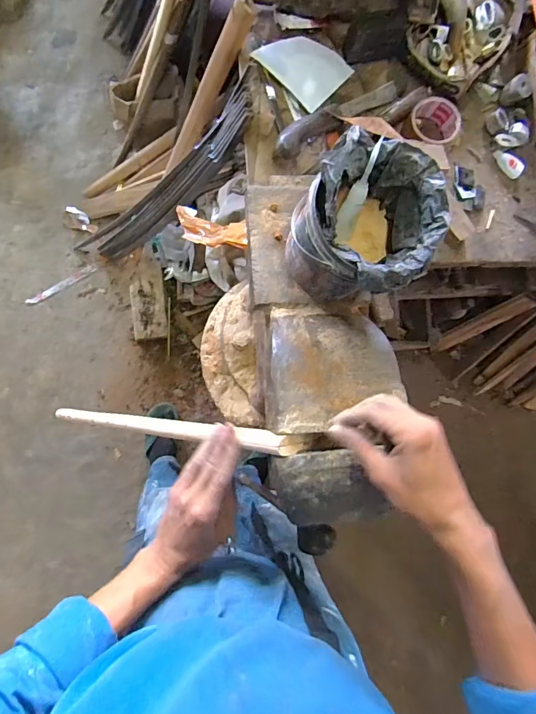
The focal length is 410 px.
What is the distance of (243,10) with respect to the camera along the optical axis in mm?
593

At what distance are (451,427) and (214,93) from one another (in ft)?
4.594

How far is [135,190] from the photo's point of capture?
125.5cm

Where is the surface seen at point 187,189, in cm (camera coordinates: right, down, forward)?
(-17.9, -37.1, 86.4)

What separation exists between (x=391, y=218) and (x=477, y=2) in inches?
24.92

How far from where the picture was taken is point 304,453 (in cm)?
42.6

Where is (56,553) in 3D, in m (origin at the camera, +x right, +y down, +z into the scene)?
(-0.649, 0.594, 1.254)

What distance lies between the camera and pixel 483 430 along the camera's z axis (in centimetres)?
156.1

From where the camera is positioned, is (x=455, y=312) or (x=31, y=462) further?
(x=455, y=312)

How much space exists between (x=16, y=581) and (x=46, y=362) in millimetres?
651

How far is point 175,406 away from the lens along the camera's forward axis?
51.43 inches

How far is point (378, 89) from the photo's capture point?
2.310 feet

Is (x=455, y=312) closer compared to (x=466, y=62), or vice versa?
(x=466, y=62)

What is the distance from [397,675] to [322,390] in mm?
1745

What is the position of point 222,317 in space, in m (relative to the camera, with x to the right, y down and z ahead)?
(-0.072, -0.064, 0.627)

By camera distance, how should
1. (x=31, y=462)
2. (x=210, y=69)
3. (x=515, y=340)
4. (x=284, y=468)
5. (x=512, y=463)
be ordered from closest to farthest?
1. (x=284, y=468)
2. (x=210, y=69)
3. (x=31, y=462)
4. (x=515, y=340)
5. (x=512, y=463)

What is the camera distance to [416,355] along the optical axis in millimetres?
1566

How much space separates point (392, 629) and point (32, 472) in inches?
57.53

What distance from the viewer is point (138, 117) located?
3.775 ft

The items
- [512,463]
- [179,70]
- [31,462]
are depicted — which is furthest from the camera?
[512,463]

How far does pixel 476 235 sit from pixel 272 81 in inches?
17.80

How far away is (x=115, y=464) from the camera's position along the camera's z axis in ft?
4.245

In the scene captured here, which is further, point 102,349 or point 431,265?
point 102,349
